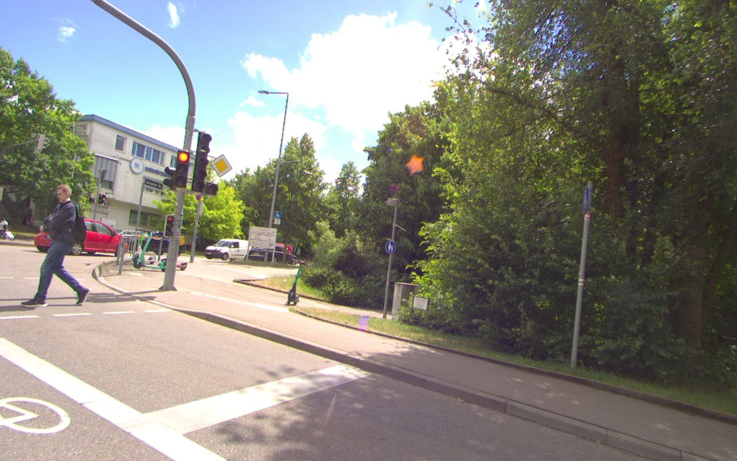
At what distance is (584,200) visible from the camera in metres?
7.03

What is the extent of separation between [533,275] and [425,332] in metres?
2.92

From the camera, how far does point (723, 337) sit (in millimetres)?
9886

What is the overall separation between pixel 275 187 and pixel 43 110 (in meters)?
19.2

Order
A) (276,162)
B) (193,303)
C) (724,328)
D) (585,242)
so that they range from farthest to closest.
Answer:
(276,162) → (724,328) → (193,303) → (585,242)

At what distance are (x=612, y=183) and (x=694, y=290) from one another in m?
2.55

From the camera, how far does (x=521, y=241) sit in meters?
8.04

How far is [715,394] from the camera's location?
7.05 m

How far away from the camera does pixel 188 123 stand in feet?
33.4

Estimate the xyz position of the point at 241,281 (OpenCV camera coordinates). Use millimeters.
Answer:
(-4861, 1875, 16433)

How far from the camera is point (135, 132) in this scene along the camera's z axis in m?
42.4

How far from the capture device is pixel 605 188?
965 cm

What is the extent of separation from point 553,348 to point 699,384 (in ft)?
8.22

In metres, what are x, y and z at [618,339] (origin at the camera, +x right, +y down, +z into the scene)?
(4.57, 1.91, 7.74)

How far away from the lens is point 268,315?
28.2ft

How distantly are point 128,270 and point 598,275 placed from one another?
12356 millimetres

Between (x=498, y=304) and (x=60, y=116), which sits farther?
(x=60, y=116)

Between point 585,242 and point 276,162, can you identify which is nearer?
point 585,242

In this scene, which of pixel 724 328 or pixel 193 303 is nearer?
pixel 193 303

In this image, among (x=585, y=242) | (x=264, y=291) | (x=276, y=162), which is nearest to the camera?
(x=585, y=242)

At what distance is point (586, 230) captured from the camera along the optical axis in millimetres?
7723

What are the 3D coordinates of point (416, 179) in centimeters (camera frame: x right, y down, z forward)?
(289, -286, 2577)

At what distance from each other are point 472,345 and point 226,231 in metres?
41.4
